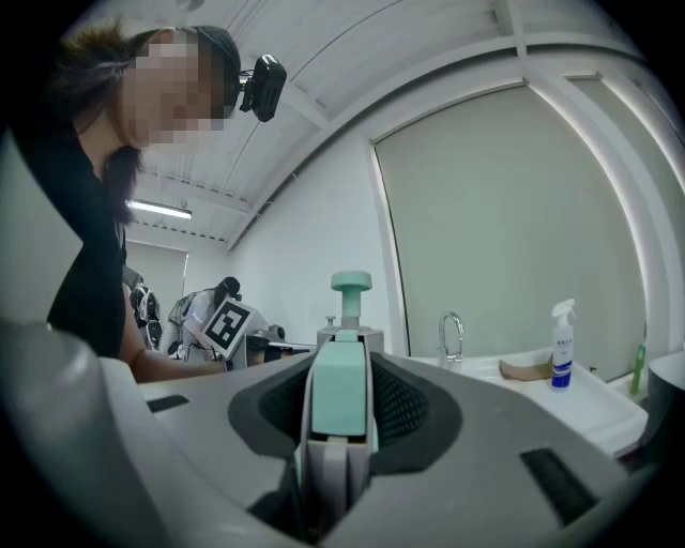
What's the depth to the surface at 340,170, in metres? 1.25 m
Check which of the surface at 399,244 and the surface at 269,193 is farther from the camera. the surface at 269,193
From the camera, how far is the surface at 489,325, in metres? 0.63 m
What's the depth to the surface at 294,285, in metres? 1.44 m
